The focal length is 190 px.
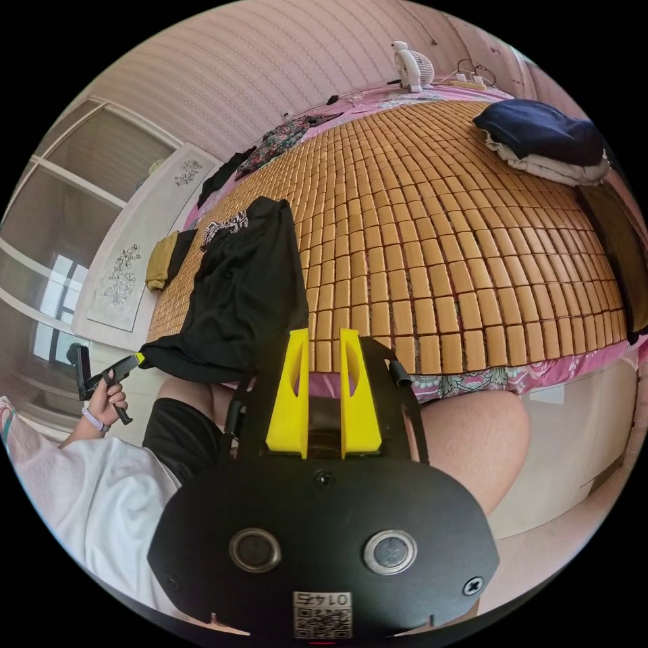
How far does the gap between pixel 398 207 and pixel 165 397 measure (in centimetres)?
69.1

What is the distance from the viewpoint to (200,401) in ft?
1.482

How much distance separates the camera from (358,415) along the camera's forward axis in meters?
0.067

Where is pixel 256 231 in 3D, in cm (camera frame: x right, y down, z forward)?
(-17.1, -24.4, 41.1)

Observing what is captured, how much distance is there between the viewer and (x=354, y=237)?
0.264 m

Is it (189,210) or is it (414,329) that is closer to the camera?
(414,329)

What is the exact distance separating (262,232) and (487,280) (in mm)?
438

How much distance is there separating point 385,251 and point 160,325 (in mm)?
1016

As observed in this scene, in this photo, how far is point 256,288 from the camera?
0.345 m

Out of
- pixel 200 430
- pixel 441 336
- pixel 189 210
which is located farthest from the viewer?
pixel 189 210

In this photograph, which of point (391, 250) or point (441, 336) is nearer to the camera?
point (441, 336)

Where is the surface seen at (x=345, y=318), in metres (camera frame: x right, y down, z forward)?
(0.025, -0.015, 0.238)

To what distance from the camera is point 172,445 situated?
0.277m

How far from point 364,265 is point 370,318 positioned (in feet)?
0.251

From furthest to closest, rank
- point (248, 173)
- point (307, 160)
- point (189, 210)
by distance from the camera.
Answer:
point (189, 210)
point (248, 173)
point (307, 160)

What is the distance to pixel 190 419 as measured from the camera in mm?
360

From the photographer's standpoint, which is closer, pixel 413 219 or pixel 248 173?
pixel 413 219

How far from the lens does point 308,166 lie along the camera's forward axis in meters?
0.427

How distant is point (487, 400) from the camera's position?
5.73 inches

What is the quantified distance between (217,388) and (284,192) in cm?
63.4

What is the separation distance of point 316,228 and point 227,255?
22.6cm

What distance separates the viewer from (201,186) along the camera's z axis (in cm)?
117.1

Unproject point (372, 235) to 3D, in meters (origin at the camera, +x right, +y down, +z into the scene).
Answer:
(0.069, -0.136, 0.248)
